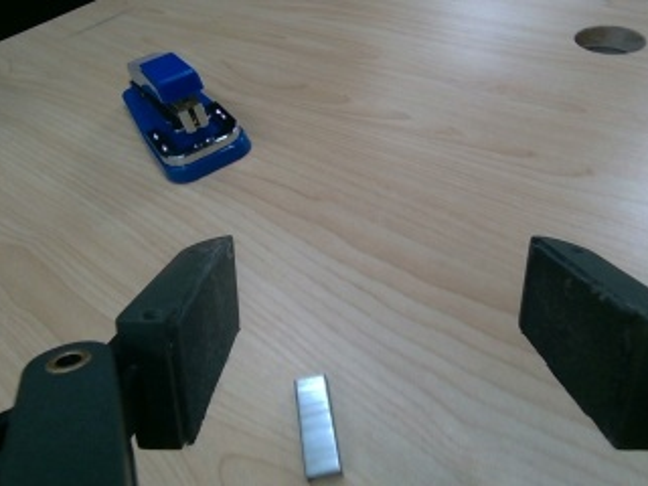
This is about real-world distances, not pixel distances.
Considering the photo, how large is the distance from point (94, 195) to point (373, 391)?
0.715 ft

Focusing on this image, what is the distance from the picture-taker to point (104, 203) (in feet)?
0.912

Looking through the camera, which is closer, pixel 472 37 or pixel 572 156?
pixel 572 156

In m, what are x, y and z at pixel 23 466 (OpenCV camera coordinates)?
(-0.032, 0.024, 0.049)

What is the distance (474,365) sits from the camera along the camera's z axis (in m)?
0.173

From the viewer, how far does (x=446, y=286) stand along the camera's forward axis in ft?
0.658

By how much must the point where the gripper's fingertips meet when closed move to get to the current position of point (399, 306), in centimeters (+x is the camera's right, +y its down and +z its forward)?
(2.0, 2.2, 8.5)

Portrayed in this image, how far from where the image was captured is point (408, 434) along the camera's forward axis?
0.160m

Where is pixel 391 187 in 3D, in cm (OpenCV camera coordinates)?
(3.9, -3.2, 25.0)

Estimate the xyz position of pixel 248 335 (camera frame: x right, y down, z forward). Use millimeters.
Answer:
(-34, 41, 199)

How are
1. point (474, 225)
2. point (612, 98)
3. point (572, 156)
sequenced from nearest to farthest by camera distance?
1. point (474, 225)
2. point (572, 156)
3. point (612, 98)

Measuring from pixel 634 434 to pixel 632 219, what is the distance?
0.181 metres

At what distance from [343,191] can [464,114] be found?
10.5 cm

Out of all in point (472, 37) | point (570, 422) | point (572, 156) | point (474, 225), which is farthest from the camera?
point (472, 37)

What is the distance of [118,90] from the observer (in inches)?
14.94

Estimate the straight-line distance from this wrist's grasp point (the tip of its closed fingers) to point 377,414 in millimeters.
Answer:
81

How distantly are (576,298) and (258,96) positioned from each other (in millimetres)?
305

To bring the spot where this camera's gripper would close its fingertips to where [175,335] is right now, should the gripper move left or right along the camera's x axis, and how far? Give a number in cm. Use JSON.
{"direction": "left", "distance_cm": 3.7}

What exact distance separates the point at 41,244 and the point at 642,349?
0.946 ft

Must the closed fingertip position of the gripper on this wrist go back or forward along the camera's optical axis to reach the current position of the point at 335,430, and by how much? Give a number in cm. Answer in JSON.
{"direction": "forward", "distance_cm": 4.8}

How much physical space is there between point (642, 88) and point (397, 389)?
0.881 ft

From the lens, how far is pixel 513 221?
220mm

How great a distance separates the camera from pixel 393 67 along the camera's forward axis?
342 mm

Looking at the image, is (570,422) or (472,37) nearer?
(570,422)

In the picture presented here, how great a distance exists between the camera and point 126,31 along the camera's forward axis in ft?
1.534

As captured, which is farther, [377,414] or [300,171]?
[300,171]

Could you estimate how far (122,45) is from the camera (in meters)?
0.442
